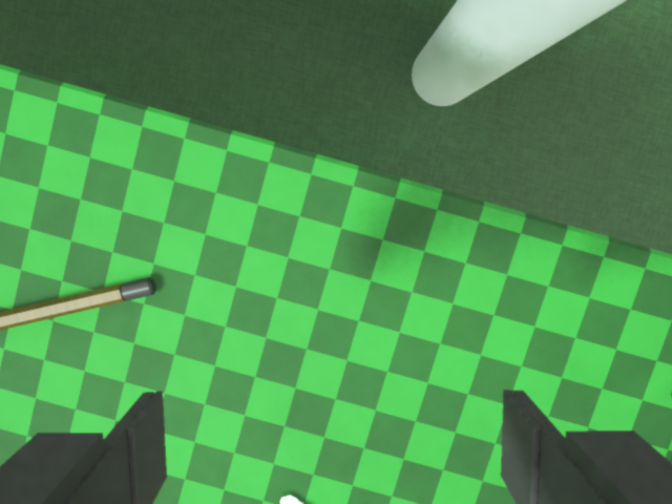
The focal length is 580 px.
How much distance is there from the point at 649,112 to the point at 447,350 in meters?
0.75

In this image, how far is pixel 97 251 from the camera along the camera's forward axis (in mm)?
256

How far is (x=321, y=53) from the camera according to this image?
83.5 centimetres

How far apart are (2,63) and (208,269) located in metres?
0.77

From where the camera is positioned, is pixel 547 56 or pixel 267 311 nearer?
pixel 267 311

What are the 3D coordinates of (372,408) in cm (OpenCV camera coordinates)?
(1.6, 7.2, 26.6)

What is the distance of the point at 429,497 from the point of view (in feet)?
0.89

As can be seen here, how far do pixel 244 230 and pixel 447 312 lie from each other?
0.321ft

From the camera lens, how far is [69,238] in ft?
0.84

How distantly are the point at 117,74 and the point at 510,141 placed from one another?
58.2 centimetres

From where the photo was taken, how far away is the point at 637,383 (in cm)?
26.6

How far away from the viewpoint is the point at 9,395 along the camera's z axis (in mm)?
264

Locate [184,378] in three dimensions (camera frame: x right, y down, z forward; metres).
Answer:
(-0.070, 0.058, 0.264)

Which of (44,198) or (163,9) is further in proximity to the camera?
(163,9)

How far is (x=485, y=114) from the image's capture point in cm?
84.9

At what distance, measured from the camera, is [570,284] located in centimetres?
26.0
